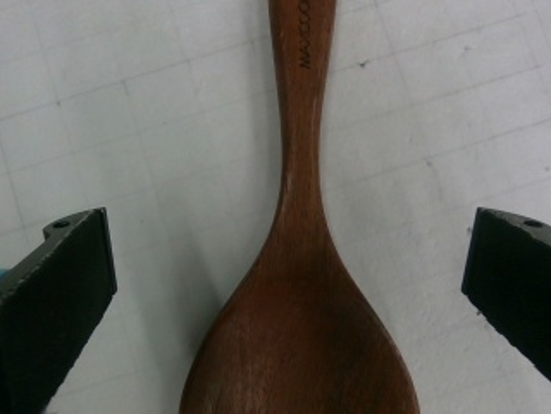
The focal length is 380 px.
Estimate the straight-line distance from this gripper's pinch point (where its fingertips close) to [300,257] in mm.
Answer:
12

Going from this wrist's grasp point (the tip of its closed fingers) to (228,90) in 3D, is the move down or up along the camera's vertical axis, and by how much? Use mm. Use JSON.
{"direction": "up", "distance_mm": 48}

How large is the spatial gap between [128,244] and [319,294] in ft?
0.22

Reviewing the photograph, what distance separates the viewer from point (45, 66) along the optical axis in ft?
0.42

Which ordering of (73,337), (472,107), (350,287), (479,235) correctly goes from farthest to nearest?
(472,107) → (350,287) → (479,235) → (73,337)

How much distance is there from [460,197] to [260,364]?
89 mm

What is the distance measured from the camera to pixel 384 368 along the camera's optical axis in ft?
0.38

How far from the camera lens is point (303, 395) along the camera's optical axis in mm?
115

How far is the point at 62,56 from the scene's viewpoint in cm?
12.8

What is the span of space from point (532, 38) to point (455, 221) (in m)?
0.07

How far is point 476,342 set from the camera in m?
0.13

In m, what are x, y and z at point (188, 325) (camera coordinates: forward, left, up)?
(0.127, 0.030, -0.041)

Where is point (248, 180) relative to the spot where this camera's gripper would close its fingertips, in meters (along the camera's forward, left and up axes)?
(0.018, 0.010, 0.016)

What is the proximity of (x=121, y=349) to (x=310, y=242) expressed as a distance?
0.07 metres

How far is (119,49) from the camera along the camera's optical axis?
130mm

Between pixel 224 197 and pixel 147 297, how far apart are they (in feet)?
0.14

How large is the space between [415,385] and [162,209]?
0.11 meters

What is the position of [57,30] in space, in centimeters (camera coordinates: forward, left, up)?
(12.9, 7.9, 6.4)

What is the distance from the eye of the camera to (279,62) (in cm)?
12.3

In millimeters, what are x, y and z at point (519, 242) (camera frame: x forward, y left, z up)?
(80, -50, -7)

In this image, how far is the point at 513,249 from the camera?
8.1 centimetres

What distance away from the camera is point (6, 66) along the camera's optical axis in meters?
0.13

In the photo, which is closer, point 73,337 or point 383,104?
point 73,337

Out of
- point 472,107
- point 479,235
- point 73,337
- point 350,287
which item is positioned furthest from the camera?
point 472,107

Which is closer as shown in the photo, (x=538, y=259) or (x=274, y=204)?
(x=538, y=259)

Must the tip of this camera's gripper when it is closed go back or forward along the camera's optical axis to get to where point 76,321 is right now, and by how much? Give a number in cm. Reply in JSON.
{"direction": "back", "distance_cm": 4.5}

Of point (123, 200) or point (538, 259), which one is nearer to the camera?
point (538, 259)
